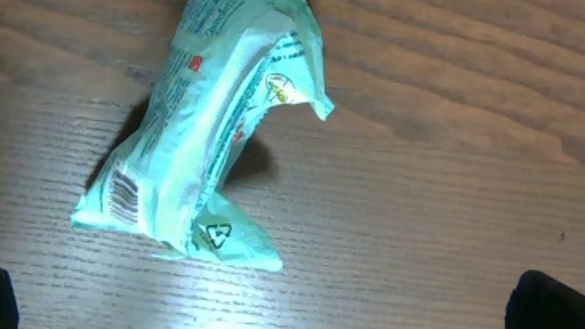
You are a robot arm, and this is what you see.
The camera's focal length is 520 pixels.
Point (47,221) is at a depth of 8.5 inches.
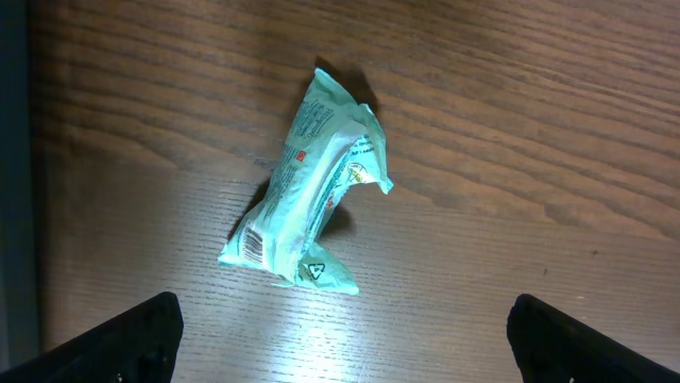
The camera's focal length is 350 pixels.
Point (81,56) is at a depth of 7.4 inches.
